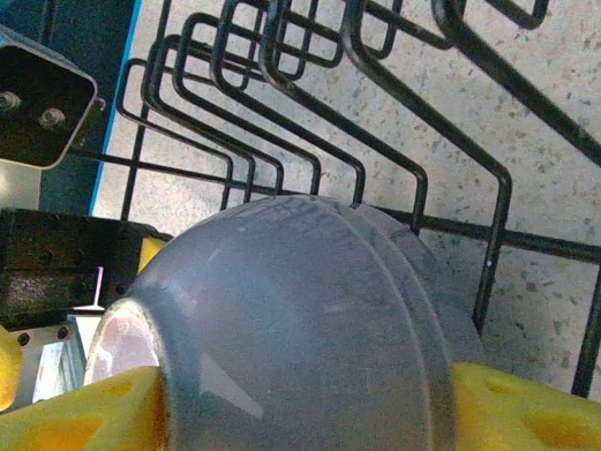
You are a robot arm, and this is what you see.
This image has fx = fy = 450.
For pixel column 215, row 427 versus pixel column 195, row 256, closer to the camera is pixel column 215, row 427.
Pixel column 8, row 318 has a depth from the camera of 7.6 in.
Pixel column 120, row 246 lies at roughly 8.6 in from the camera.
